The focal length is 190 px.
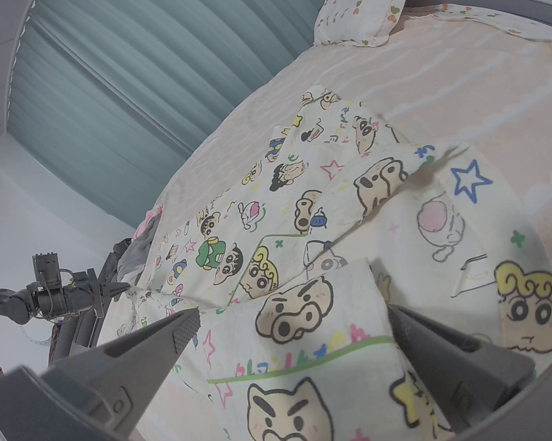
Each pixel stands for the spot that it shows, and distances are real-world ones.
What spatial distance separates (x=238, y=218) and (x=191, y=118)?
157.0cm

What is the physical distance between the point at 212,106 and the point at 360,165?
1.608 metres

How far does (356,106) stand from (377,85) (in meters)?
0.101

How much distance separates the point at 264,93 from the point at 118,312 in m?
1.123

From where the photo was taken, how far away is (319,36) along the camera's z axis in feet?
2.192

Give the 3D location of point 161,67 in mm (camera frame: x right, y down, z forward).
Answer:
(-878, -1142, 1091)

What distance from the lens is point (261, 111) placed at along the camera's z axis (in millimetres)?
594

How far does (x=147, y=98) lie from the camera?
124.9 cm

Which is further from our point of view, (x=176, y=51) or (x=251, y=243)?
(x=176, y=51)

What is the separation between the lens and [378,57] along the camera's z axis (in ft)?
0.891

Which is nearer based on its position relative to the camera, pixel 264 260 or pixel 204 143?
pixel 264 260

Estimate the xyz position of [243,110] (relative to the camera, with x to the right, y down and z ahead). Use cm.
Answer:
(-16.9, -55.2, 89.3)

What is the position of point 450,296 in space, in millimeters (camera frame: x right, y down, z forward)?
(81, 37, 67)

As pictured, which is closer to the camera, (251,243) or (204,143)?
(251,243)

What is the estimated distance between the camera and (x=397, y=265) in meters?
0.097

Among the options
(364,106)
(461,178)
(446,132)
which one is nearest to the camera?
(461,178)

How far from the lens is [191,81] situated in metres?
1.210

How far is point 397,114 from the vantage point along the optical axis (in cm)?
16.9

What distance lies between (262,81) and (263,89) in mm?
519

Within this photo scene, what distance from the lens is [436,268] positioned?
0.079m

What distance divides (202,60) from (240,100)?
42.4cm

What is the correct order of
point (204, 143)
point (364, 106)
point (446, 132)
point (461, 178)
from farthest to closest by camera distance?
1. point (204, 143)
2. point (364, 106)
3. point (446, 132)
4. point (461, 178)

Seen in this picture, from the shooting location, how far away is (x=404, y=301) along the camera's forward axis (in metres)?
0.084
